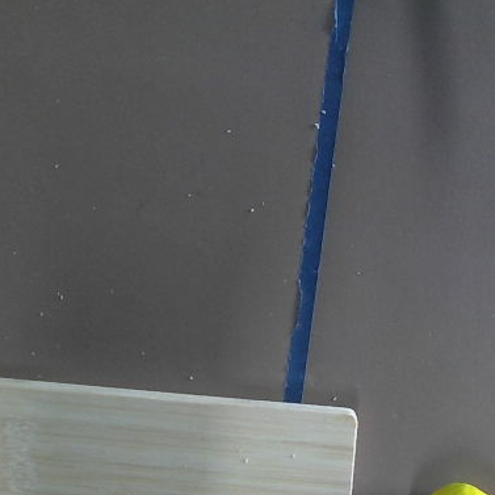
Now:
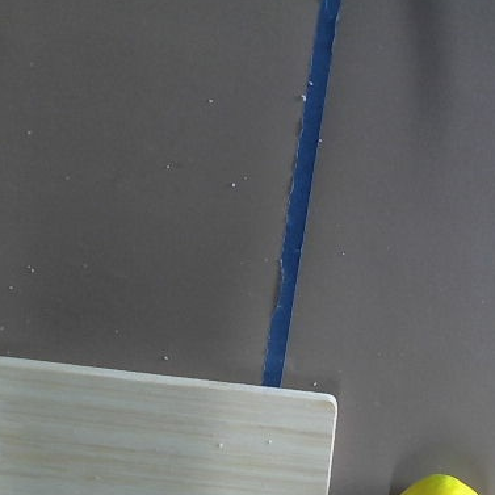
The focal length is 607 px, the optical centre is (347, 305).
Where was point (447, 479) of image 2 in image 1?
[465, 488]
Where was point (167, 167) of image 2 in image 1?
[188, 195]
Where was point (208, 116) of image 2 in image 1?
[226, 145]
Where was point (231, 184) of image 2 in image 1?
[250, 210]
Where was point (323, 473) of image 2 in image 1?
[345, 484]
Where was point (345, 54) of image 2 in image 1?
[356, 83]
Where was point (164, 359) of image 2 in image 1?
[190, 378]
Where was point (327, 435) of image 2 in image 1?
[348, 447]
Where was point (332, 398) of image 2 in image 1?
[352, 412]
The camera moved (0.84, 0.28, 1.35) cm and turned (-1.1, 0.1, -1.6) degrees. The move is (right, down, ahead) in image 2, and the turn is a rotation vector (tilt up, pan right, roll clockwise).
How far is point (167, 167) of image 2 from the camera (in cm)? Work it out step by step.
In image 1: (188, 195)
Lens distortion: small
Without the rotation = (188, 195) rotated by (1.1, -0.1, 1.6) degrees = (190, 178)
Shift in x = 190 - 167 = 23 px
Pixels from centre = 190 - 347 = -157 px
Depth = (focal length * move right - pixels from centre * move ahead) / shift = (607 * 0.84 - (-157) * 1.35) / 23 = (509.88 - (-211.95)) / 23 = 721.83 / 23 = 31.4 cm
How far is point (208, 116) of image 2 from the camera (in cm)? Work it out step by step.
In image 1: (226, 145)
Lens distortion: small
Without the rotation = (226, 145) rotated by (1.1, -0.1, 1.6) degrees = (229, 129)
Shift in x = 229 - 208 = 21 px
Pixels from centre = 229 - 347 = -118 px
Depth = (focal length * move right - pixels from centre * move ahead) / shift = (607 * 0.84 - (-118) * 1.35) / 21 = (509.88 - (-159.3)) / 21 = 669.18 / 21 = 31.9 cm
